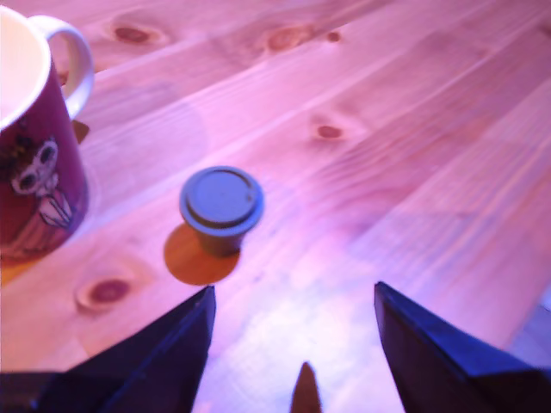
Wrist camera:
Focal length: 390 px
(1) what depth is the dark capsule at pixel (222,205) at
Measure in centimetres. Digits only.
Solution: 16.7
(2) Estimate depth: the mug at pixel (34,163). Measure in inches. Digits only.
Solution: 5.5
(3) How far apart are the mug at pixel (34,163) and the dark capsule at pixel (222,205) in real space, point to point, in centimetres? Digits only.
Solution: 7.1
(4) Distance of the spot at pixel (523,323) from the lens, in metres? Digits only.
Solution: 0.199
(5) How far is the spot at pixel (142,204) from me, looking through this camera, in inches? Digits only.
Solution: 8.0
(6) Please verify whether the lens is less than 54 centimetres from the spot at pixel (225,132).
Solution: Yes.
